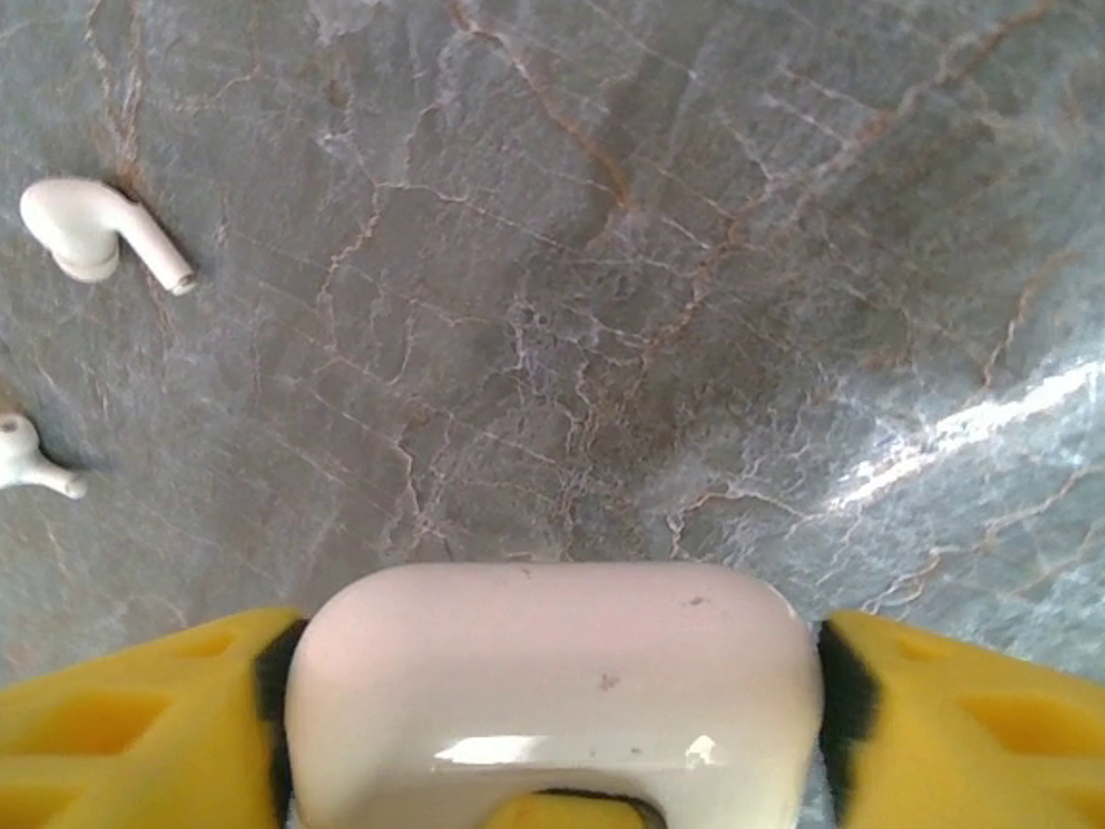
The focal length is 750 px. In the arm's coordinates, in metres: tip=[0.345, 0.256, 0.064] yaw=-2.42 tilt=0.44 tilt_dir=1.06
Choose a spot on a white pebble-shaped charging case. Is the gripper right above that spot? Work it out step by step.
White pebble-shaped charging case: pixel (555, 677)
Going straight down, the gripper lands at: (673, 432)
Offset right in the image ≈ 0.005 m, ignoring height (the point only appears left of the landing spot because of the viewpoint)
Offset up in the image ≈ 0.016 m, ignoring height (the point only appears below the landing spot because of the viewpoint)
Image right, in the arm's axes = (cos(yaw), sin(yaw)) = (cos(-2.42), sin(-2.42)) = (-0.751, -0.661)
Image up, in the arm's axes = (-sin(yaw), cos(yaw)) = (0.661, -0.751)
Move = offset right × image right + offset up × image up = 0.005 × (-0.751, -0.661) + 0.016 × (0.661, -0.751) = (0.007, -0.015) m
Goal = tip + move = (0.345, 0.256) + (0.007, -0.015) = (0.352, 0.241) m
Distance to move = √(0.007² + (-0.015)²) = 0.017 m
Lined up (within 0.02 m)? 0.017 < 0.02, so yes
